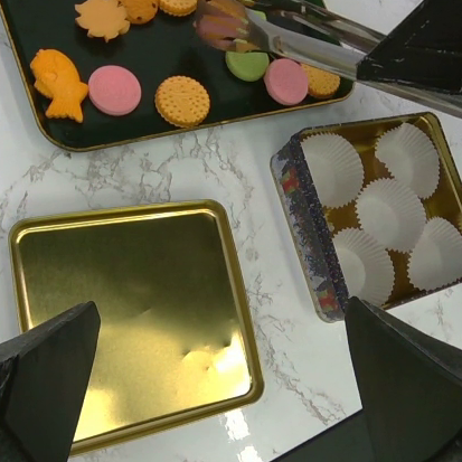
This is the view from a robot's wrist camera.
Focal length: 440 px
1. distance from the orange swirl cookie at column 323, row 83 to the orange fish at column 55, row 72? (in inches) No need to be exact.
10 inches
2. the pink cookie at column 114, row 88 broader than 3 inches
nope
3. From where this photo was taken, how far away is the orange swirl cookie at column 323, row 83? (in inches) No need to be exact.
18 inches
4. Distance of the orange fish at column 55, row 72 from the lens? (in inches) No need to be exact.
14 inches
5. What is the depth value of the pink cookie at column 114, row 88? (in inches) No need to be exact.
15 inches
